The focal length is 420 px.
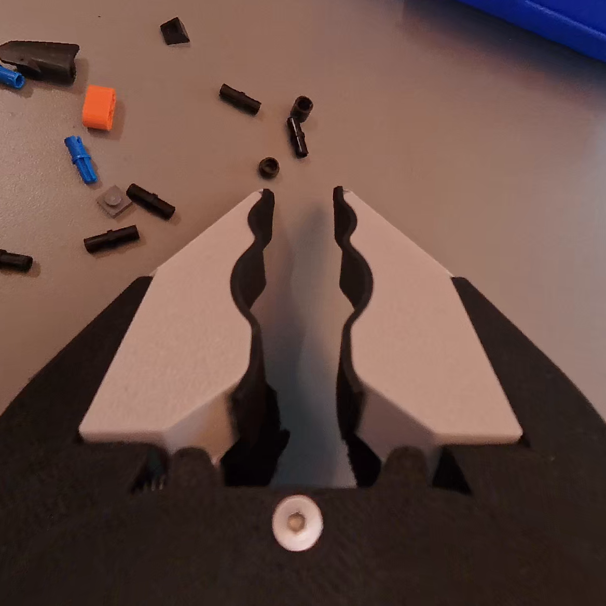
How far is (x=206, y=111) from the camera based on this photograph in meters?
0.148

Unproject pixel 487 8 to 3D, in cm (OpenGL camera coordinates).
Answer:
(9.2, 14.7, -18.4)

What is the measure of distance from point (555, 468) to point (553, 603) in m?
0.019

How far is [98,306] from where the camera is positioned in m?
0.133

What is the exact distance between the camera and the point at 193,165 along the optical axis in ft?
0.475

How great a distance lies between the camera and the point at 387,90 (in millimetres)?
172

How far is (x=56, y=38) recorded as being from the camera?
135 mm

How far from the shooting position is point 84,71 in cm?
13.7

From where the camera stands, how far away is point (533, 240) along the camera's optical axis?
0.184 metres

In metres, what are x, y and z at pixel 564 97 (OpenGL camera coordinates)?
(0.136, 0.109, -0.202)

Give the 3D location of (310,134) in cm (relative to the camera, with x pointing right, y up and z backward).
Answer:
(0.3, 7.0, -15.9)

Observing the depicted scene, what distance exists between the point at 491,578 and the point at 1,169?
0.157 m

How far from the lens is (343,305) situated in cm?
15.6

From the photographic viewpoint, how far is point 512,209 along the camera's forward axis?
0.183 meters
